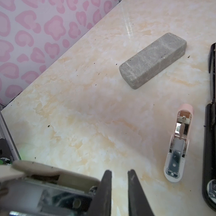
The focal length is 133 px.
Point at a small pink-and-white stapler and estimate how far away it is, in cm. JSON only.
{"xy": [179, 142], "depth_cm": 21.3}
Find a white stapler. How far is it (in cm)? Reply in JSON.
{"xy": [52, 188], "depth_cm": 7.7}
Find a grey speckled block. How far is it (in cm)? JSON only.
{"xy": [153, 63], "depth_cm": 30.2}
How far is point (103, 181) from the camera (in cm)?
7.9
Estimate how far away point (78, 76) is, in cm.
41.9
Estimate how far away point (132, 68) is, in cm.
31.4
